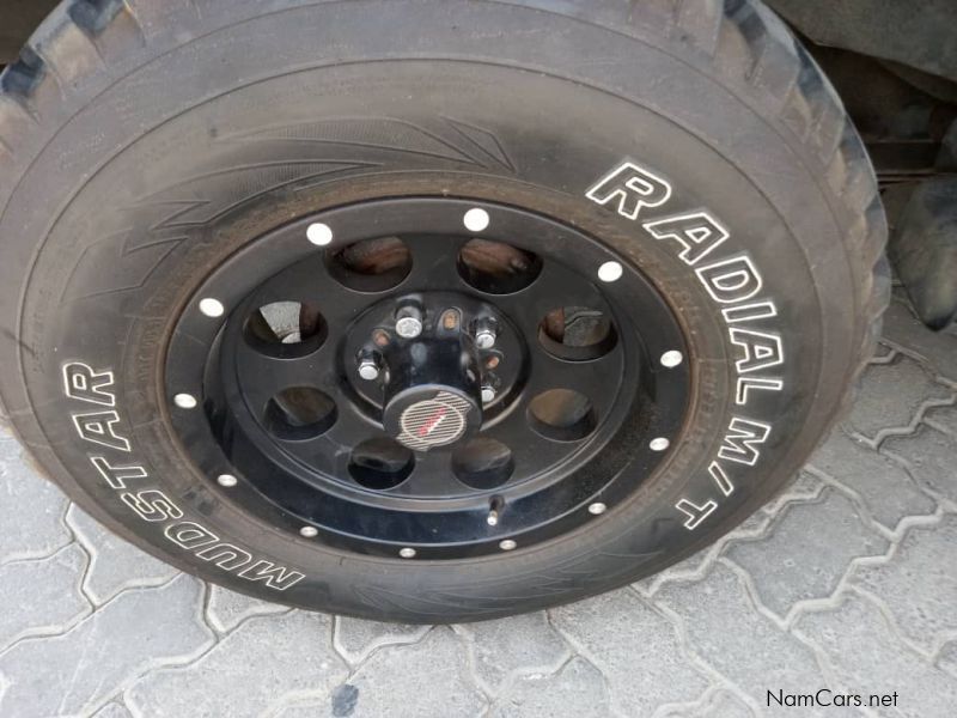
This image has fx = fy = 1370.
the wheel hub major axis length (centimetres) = 41
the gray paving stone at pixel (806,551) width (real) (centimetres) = 12
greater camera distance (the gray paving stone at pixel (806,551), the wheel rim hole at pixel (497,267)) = gray paving stone
